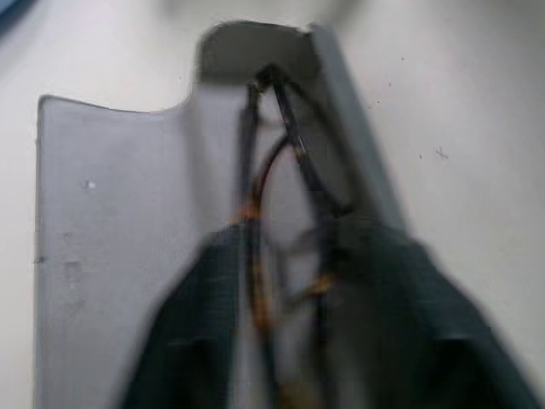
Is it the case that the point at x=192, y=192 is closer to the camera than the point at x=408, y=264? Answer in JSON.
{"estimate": false}
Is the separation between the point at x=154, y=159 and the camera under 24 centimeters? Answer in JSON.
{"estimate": true}
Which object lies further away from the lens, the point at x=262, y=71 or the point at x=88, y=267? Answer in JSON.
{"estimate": "point at x=262, y=71"}
